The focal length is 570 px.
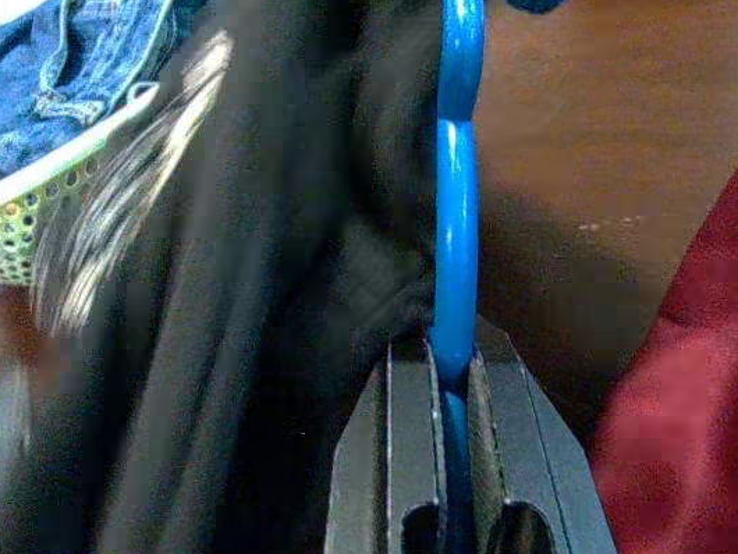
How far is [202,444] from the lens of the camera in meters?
0.091

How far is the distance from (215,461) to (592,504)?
56 millimetres

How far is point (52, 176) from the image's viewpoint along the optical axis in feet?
0.853

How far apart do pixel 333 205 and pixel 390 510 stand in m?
0.060

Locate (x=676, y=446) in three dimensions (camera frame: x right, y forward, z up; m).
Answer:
(0.071, 0.128, -0.039)

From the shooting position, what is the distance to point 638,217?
210mm

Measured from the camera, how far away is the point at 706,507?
0.384 feet

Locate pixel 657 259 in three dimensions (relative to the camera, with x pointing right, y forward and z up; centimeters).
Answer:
(10.3, 19.5, 0.6)

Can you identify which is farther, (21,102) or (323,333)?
(21,102)

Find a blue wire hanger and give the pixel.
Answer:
(457, 205)

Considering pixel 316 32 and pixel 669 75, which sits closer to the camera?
pixel 316 32

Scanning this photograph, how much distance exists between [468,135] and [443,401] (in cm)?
4.2

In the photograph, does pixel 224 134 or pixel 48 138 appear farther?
pixel 48 138

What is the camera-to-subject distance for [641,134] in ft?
0.776

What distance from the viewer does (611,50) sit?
0.950 feet

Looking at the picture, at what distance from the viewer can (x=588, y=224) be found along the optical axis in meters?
0.218

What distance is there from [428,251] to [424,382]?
0.025 meters

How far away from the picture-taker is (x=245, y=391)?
0.309 ft
